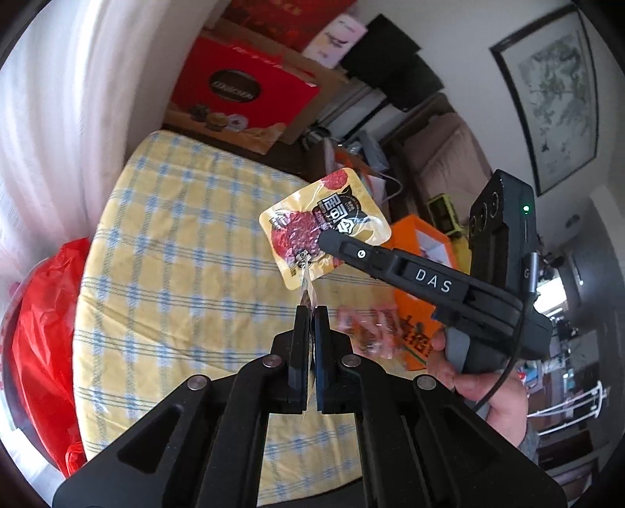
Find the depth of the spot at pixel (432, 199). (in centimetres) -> Looks like 73.3 centimetres.
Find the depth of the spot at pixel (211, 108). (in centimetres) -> Looks like 42.8 centimetres.
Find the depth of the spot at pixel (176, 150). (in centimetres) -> Looks like 23.2 centimetres.
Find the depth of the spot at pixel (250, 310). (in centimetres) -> Looks like 21.8 centimetres.
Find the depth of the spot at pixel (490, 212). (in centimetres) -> Looks like 13.3 centimetres.
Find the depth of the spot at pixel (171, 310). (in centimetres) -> Looks like 17.3 centimetres.
